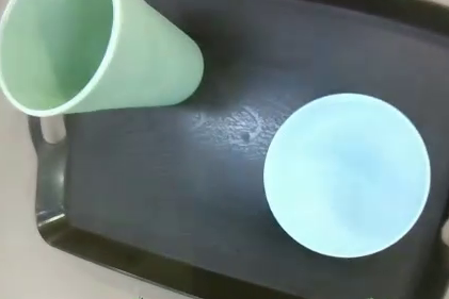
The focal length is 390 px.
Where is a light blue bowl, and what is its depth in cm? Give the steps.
Position in the image: (348, 164)
Endpoints: (263, 175), (429, 175)
Apparent size = 429 - 263 = 166 px
Physical size ~ 11.3 cm
Distance = focal length * physical size / apparent size = 390 * 11.3 / 166 = 26.5 cm
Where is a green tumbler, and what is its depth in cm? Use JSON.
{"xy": [82, 47], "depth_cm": 24.1}
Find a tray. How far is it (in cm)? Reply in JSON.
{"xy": [151, 193], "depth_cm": 34.5}
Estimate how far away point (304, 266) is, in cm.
32.9
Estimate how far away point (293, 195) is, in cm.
26.5
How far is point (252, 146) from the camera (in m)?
0.32
